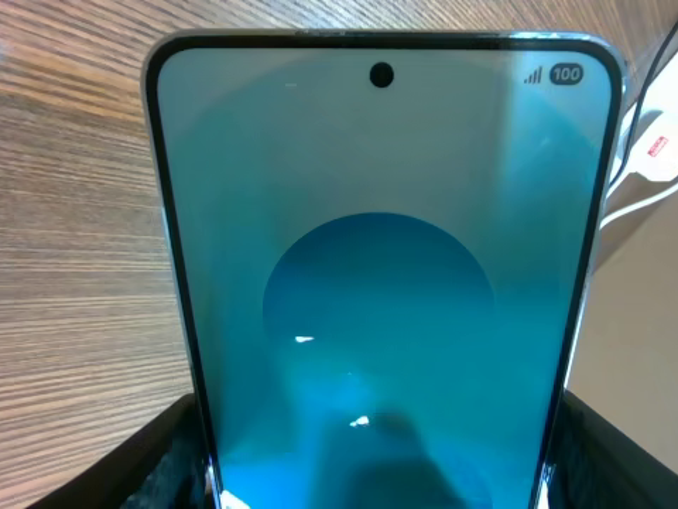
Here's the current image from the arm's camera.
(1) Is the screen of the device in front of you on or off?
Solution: The screen is on, showing a blue background.
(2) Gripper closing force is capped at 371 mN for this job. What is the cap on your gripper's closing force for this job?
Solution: 371 mN
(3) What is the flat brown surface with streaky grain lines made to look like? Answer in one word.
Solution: Wood
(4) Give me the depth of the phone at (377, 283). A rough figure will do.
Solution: 0.08 metres
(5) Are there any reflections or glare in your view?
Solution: Yes, there are small bright glints and soft reflections on the glossy screen.
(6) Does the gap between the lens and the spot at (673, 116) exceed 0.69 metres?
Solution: nope
